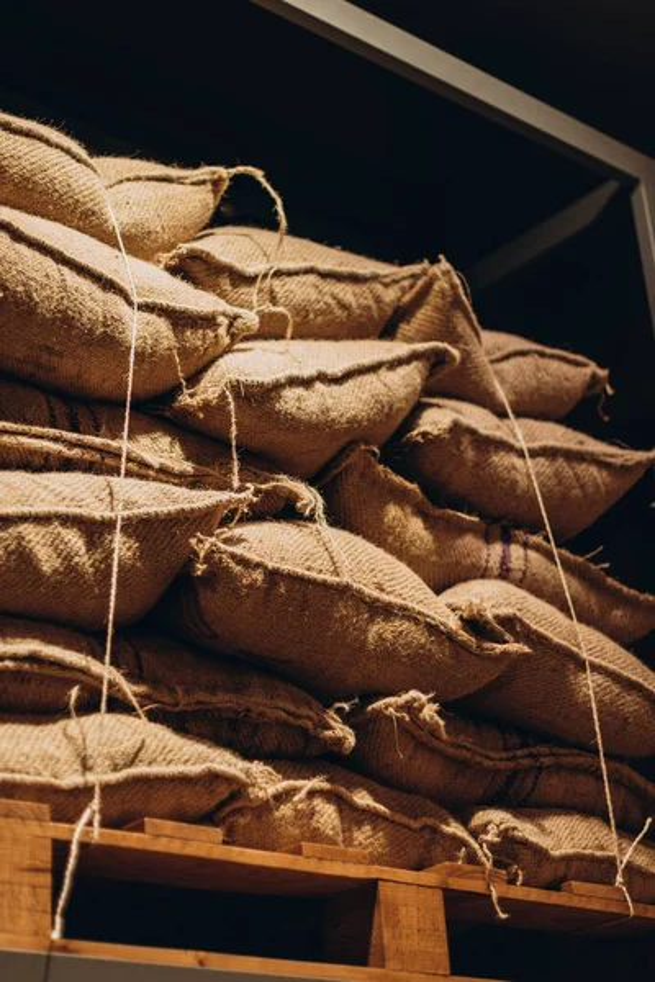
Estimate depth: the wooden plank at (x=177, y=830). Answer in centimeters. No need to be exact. Roughly 224 cm.
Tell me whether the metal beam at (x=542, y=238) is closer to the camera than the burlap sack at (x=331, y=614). nope
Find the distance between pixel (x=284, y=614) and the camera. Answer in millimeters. Close to 2469 mm.
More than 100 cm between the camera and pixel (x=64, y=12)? yep
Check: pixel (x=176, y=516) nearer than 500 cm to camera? yep
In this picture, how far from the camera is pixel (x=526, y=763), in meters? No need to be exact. It's 2.78 m away.
